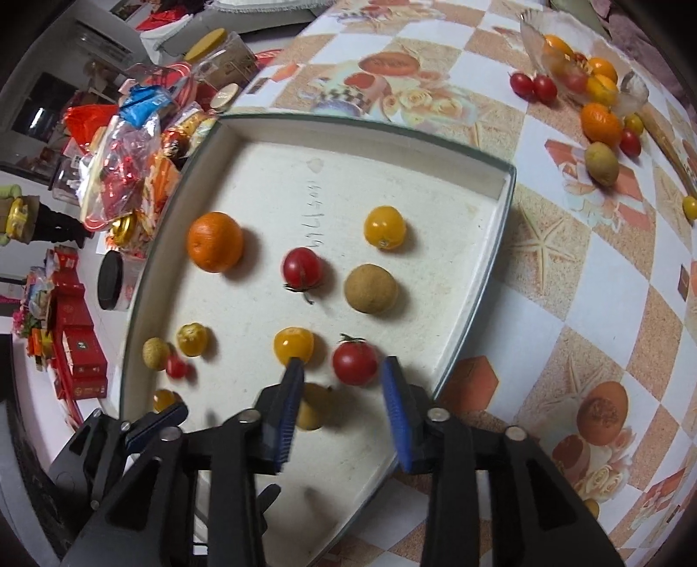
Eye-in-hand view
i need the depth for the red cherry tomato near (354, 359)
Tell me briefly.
0.121m, roughly.
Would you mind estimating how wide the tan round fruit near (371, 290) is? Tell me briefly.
Approximately 0.025m.
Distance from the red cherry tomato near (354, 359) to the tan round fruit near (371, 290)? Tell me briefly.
Close to 0.032m.
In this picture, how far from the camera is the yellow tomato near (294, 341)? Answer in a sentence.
I'd say 0.133m.
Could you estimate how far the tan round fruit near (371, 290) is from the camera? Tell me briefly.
Maybe 0.121m.
